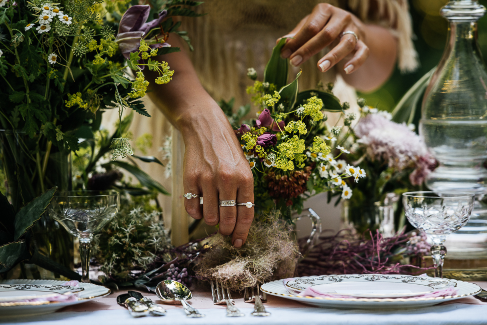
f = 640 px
the stemmed glass at 85,216 camera range: 0.821 m.
the pink napkin at 330,295 camera depth: 0.718 m.
the plate with black floral rim at 370,284 depth estimate: 0.785 m.
the wildflower bouquet at 292,141 depth value: 0.823 m.
